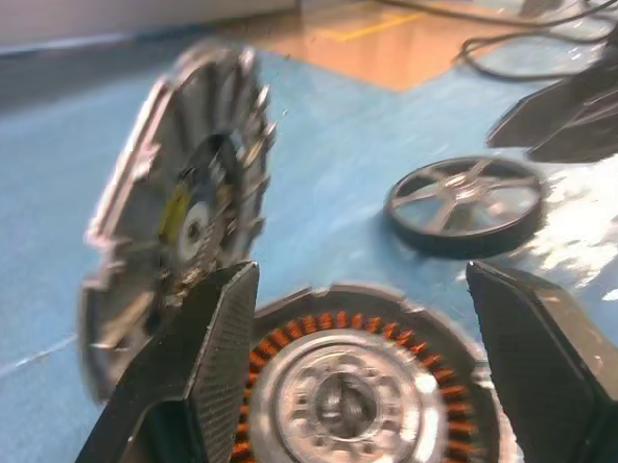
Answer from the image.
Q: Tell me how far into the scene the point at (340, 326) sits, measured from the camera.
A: ~0.139 m
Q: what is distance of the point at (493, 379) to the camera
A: ~0.091 m
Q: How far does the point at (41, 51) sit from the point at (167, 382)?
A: ~0.581 m
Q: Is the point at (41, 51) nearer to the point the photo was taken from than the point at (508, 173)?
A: no
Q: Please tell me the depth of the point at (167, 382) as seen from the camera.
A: ~0.062 m
